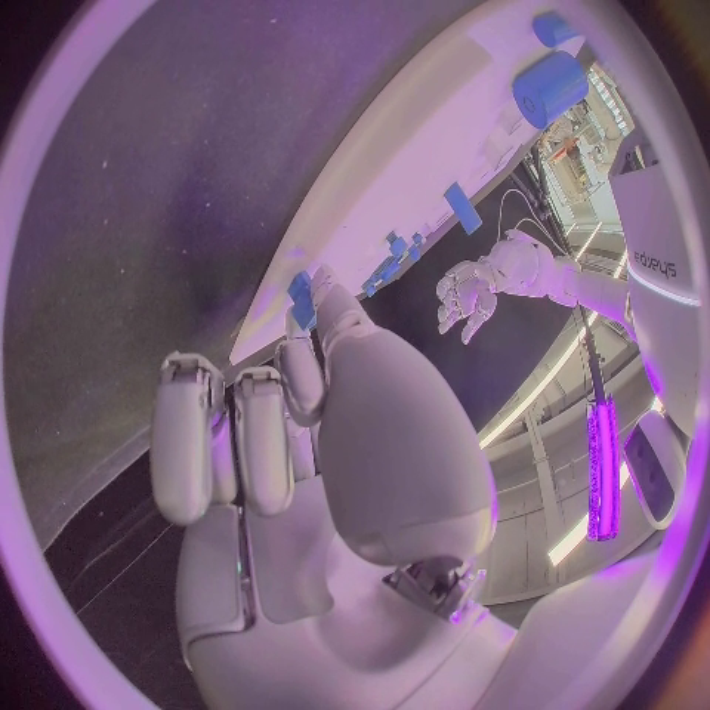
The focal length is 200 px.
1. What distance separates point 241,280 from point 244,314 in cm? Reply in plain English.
The direct distance between point 241,280 and point 244,314 works out to 3.3 cm.
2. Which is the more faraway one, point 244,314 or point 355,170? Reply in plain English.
From the camera's viewpoint, the farther of point 244,314 and point 355,170 is point 244,314.
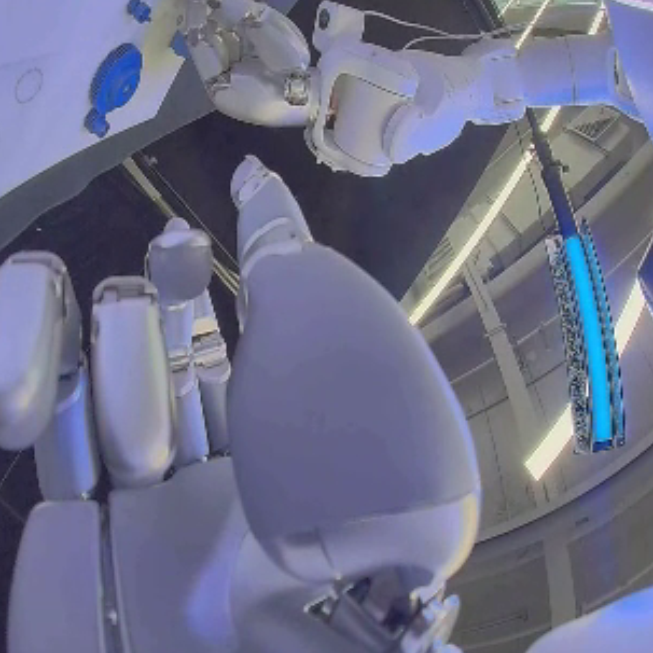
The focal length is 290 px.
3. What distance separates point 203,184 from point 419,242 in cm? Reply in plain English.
The direct distance between point 203,184 and point 419,242 works out to 100.7 cm.
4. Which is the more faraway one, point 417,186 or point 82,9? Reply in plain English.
From the camera's viewpoint, the farther of point 417,186 and point 82,9 is point 417,186.
